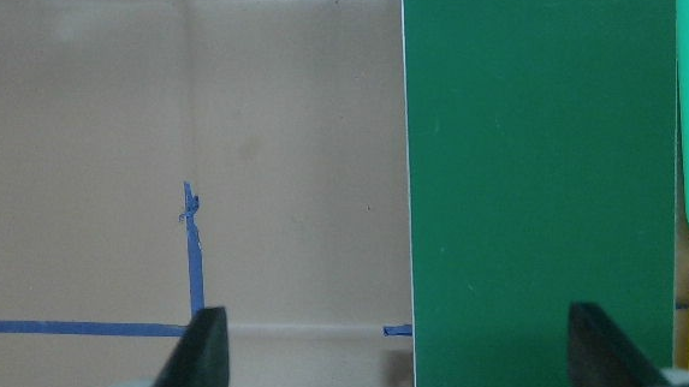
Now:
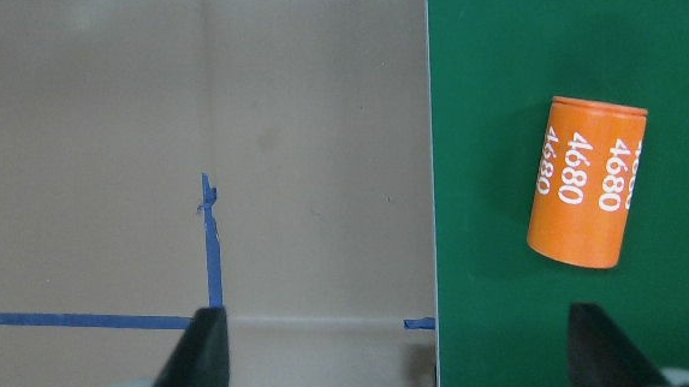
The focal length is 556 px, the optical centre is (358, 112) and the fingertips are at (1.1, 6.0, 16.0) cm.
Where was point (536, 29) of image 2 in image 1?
[507, 46]
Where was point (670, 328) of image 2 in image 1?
[641, 333]
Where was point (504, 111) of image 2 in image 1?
[476, 124]
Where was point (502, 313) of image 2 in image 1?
[477, 319]
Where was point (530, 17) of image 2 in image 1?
[502, 35]
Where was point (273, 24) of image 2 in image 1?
[255, 35]
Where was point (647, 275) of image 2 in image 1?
[618, 281]
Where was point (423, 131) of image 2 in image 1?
[401, 142]
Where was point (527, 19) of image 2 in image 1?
[498, 37]
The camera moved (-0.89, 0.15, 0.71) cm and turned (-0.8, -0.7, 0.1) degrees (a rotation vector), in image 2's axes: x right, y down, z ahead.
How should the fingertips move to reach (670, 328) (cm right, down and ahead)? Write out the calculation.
Same point in image 1: (641, 333)
Lens distortion: small
With the camera's turn undone = (641, 333) rotated by (0.8, 0.7, -0.1) degrees = (648, 325)
Disparity in x = 648 - 670 = -22 px
Pixels from centre = 648 - 358 = 290 px
Depth = (focal length · move right - pixels from centre · move ahead) / disparity = (556 · (-0.89) - 290 · 0.71) / (-22) = (-494.84 - 205.9) / (-22) = -700.74 / (-22) = 31.9 cm
Right of the camera = (x - centre x) · depth / focal length = (670 - 358) · 31.9 / 556 = 17.9 cm
Down from the camera = (y - centre y) · depth / focal length = (328 - 112) · 31.9 / 556 = 12.4 cm
Offset = (right, down, depth) - fingertips = (17.9, 12.4, 31.9) - (1.1, 6.0, 16.0) = (16.8, 6.4, 15.9) cm
Between the fingers? no
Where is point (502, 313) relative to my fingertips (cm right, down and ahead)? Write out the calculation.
Same point in image 1: (477, 319)
Lens distortion: small
With the camera's turn undone = (477, 319) rotated by (0.8, 0.7, -0.1) degrees = (484, 311)
Disparity in x = 484 - 502 = -18 px
Pixels from centre = 484 - 358 = 126 px
Depth = (focal length · move right - pixels from centre · move ahead) / disparity = (556 · (-0.89) - 126 · 0.71) / (-18) = (-494.84 - 89.46) / (-18) = -584.3 / (-18) = 32.5 cm
Right of the camera = (x - centre x) · depth / focal length = (502 - 358) · 32.5 / 556 = 8.4 cm
Down from the camera = (y - centre y) · depth / focal length = (313 - 112) · 32.5 / 556 = 11.7 cm
Offset = (right, down, depth) - fingertips = (8.4, 11.7, 32.5) - (1.1, 6.0, 16.0) = (7.3, 5.7, 16.5) cm
Between the fingers? no
